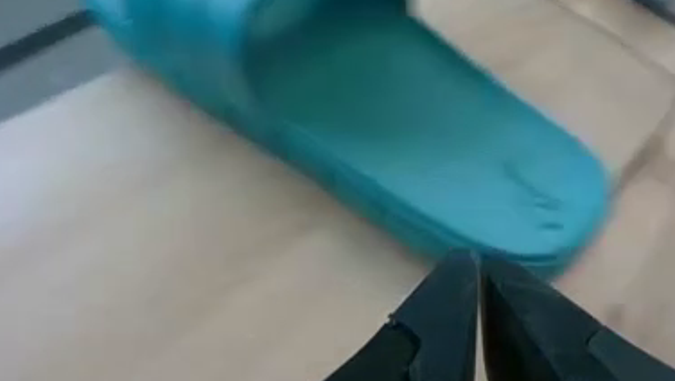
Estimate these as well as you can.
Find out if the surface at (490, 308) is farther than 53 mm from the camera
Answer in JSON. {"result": true}
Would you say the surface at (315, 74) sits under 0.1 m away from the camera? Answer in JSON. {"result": false}
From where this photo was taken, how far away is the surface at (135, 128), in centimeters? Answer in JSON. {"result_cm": 26}
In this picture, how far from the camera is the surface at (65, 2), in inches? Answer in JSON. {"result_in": 68}
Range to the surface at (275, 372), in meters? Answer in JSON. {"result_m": 0.20}
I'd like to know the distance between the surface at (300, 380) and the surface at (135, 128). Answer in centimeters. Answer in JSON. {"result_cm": 13}
